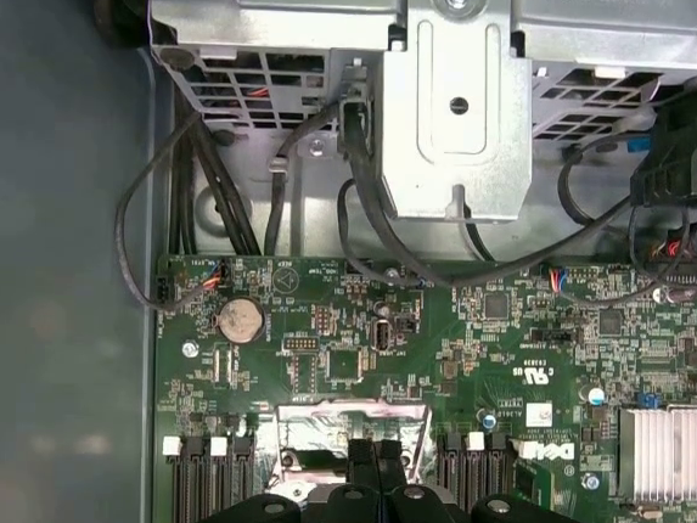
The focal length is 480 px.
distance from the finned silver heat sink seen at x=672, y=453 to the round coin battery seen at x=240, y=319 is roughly 0.215 m
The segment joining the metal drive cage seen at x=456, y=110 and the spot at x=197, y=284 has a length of 0.140 m.
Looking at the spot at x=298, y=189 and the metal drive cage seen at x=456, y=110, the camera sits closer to the metal drive cage seen at x=456, y=110.
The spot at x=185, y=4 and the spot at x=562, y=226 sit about 0.201 m from each other.
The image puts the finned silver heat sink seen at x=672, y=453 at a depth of 0.229 m.
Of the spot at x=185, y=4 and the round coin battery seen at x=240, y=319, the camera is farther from the round coin battery seen at x=240, y=319.
